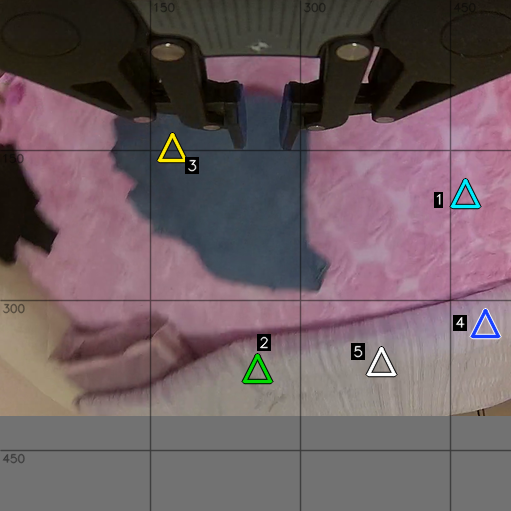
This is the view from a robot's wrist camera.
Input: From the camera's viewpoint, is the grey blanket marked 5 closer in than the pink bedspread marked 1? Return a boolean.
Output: false
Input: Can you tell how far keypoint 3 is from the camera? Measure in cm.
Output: 42.7cm
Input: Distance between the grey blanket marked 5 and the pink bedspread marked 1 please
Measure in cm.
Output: 41.3cm
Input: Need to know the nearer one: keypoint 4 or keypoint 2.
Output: keypoint 4
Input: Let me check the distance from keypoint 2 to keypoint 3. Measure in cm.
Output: 56.4cm
